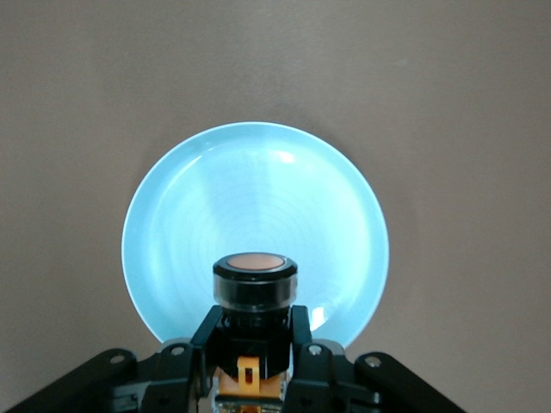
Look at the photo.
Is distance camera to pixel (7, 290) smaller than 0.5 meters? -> Yep.
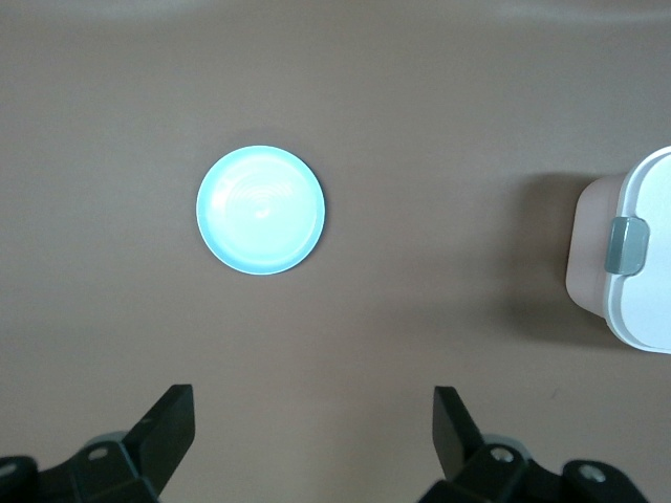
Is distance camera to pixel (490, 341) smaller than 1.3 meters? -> Yep.
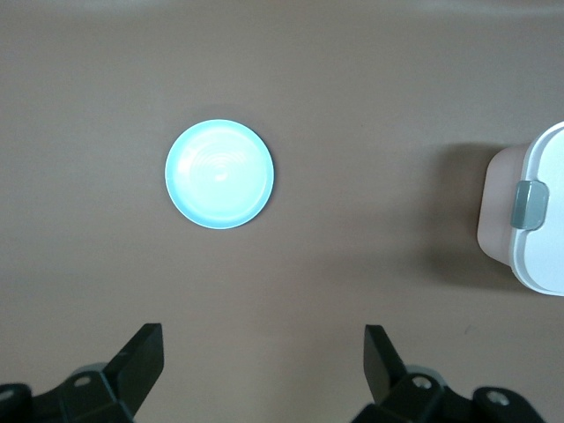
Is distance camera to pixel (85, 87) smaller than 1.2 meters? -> Yep.
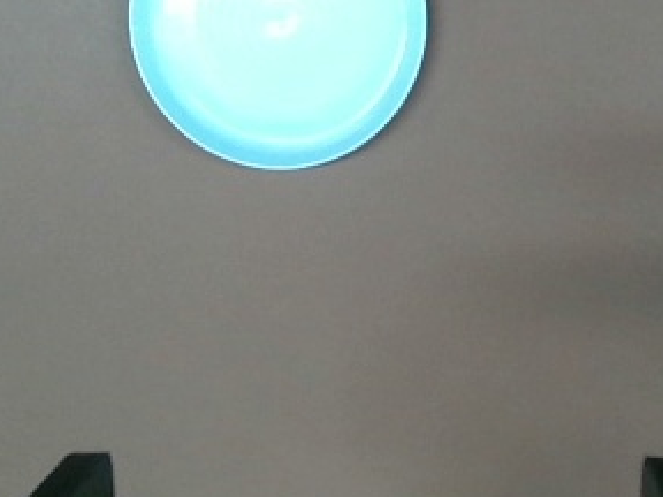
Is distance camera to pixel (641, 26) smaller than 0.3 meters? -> Nope.
